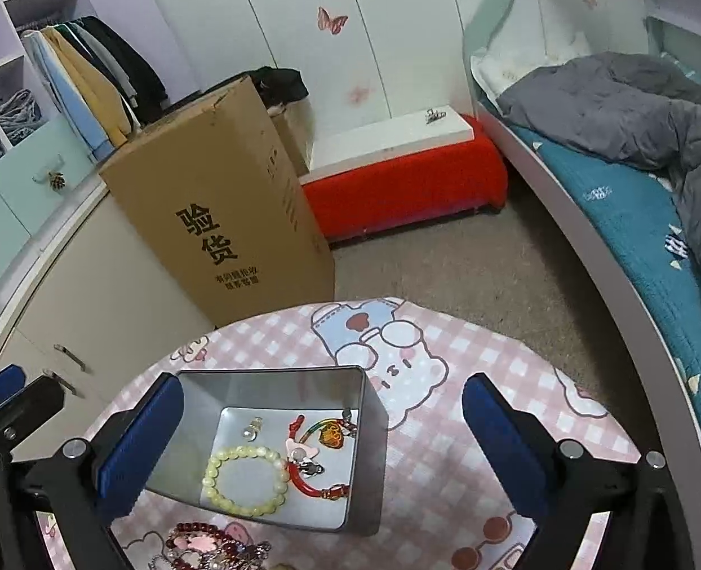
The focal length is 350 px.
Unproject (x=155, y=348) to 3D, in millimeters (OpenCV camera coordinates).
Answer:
(-589, 198, 930)

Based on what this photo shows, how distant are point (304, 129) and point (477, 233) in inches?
32.48

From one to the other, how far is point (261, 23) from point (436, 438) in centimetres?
146.3

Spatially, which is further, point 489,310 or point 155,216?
point 489,310

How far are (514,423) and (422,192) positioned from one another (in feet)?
4.141

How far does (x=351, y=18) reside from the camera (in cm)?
106.5

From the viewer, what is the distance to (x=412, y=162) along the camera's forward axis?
1167 millimetres

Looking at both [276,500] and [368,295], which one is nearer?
[276,500]

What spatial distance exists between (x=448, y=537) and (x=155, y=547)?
22.7cm

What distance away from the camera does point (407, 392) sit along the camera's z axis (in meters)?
0.239

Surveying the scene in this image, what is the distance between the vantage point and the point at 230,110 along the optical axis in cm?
72.3

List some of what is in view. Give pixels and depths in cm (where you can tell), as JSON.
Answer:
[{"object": "red cord bracelet", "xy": [303, 486]}, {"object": "pale bead bracelet", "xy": [217, 476]}, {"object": "tall cardboard box", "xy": [227, 216], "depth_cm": 90.0}, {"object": "bed", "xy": [661, 194]}, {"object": "round table", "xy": [442, 509], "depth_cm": 17.7}, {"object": "open metal tin", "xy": [371, 481], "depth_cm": 17.4}]

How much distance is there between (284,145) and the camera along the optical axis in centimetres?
113.6

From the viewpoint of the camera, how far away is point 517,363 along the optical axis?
8.87 inches

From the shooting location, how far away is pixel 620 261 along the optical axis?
0.571m

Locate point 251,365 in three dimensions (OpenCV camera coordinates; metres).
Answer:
(-0.088, 0.073, 0.298)

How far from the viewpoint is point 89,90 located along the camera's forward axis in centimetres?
73.2

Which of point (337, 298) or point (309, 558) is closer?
point (309, 558)
